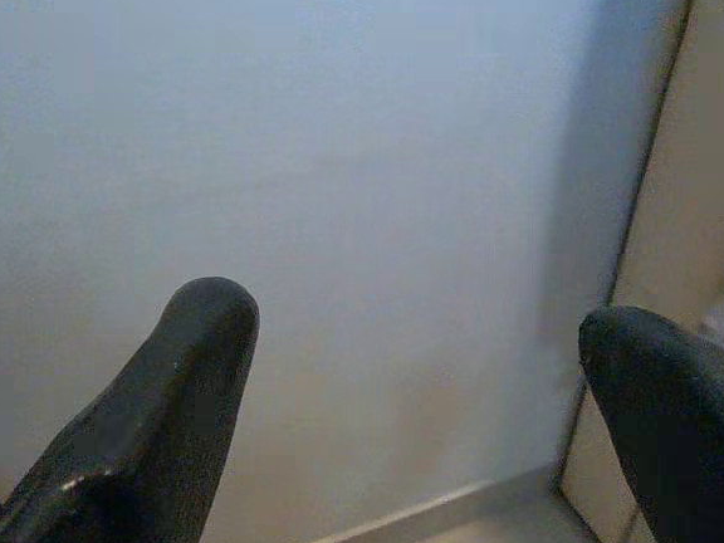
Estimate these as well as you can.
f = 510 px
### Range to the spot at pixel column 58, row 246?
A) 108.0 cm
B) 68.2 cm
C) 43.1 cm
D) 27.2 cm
C) 43.1 cm

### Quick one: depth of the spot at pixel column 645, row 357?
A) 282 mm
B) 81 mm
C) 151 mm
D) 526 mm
B) 81 mm

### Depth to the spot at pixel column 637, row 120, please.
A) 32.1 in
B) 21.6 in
B) 21.6 in

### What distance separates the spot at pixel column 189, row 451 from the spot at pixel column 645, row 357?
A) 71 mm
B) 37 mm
A) 71 mm

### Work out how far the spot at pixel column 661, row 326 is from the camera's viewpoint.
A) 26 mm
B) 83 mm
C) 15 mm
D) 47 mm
B) 83 mm

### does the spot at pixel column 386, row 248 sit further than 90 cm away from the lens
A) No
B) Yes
A) No

